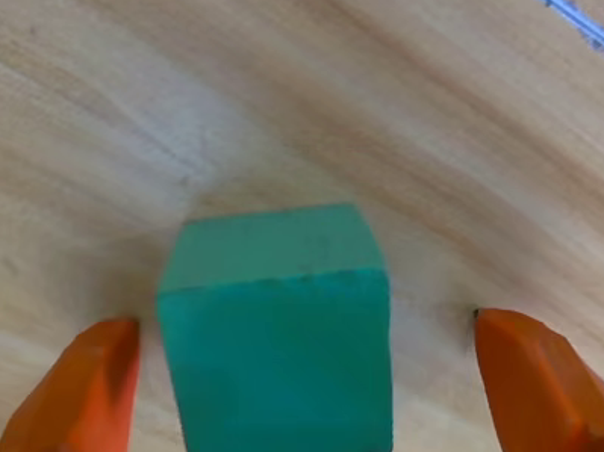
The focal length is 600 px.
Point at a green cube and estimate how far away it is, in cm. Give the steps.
Location: (276, 334)
Opposite edges: (166, 351), (390, 327)
Span in the image = √((390 − 166)² + (351 − 327)²) = 225 px
True span ≈ 3.9 cm
Depth = focal length × true span ÷ span in the image = 600 × 3.9 ÷ 225 = 10.4 cm
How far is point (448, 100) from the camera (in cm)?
12.6
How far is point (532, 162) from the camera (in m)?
0.132
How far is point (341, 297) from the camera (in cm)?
10.1
